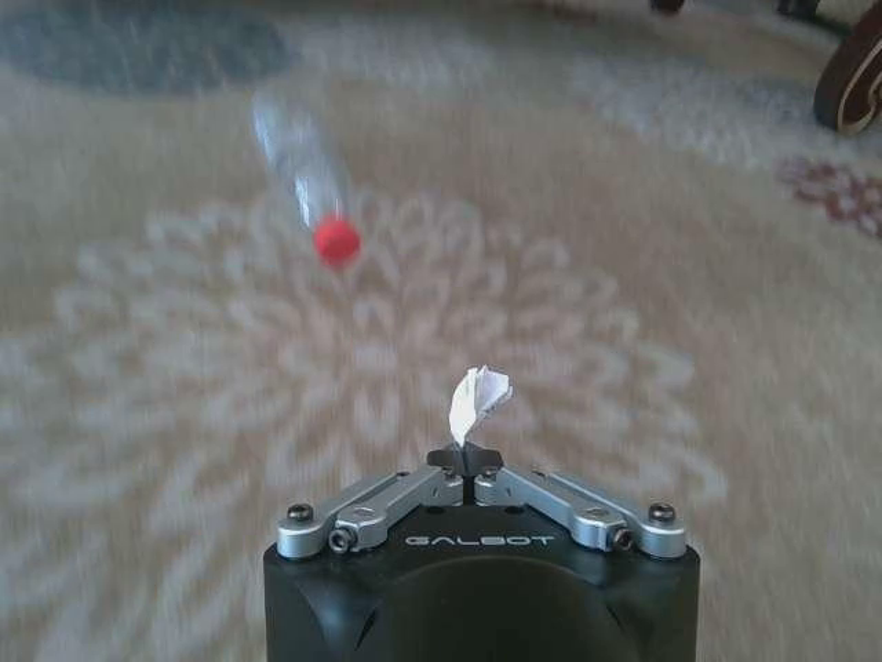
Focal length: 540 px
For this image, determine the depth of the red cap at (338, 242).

The red cap at (338, 242) sits about 36.8 cm away.

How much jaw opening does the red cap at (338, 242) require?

The red cap at (338, 242): about 2.9 cm.

